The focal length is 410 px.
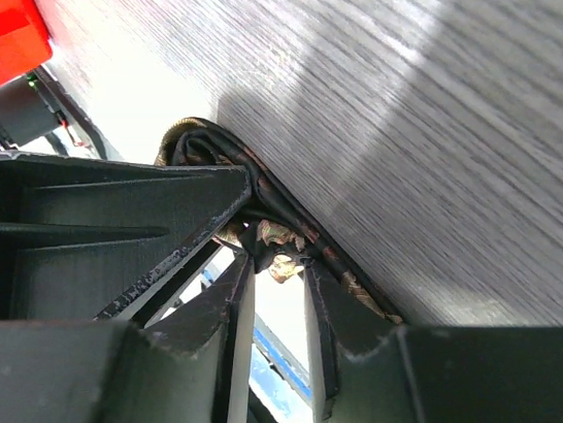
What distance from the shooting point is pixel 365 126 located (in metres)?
0.092

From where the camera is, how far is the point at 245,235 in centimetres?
15.5

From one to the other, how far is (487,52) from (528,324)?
0.062 m

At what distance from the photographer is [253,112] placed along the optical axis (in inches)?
5.10

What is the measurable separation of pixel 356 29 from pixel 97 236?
0.096m

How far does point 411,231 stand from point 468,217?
20 millimetres

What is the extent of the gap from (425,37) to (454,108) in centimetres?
1.3

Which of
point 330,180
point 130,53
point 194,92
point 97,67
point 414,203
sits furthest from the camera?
point 97,67

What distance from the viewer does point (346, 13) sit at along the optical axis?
7.7cm

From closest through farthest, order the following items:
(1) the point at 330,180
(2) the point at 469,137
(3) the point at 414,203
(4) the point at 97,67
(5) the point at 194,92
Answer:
(2) the point at 469,137 < (3) the point at 414,203 < (1) the point at 330,180 < (5) the point at 194,92 < (4) the point at 97,67

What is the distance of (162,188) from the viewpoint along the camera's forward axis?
0.137 m

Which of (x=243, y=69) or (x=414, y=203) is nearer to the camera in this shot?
(x=414, y=203)

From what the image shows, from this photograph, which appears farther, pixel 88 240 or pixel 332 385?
pixel 88 240

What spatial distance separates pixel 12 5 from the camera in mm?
263

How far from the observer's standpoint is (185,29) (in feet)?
0.430

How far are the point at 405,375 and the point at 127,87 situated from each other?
0.739 ft

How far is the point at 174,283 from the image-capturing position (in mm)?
150

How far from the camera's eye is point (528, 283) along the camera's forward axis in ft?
0.267

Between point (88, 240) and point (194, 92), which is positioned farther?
point (194, 92)

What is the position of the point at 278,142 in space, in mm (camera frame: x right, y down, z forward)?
(-1, -22, 128)

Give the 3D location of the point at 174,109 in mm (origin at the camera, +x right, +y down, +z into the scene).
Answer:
(-49, -46, 186)

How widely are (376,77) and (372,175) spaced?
2.7 centimetres

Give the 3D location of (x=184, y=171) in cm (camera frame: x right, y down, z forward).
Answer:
(-3.3, -1.3, 13.7)
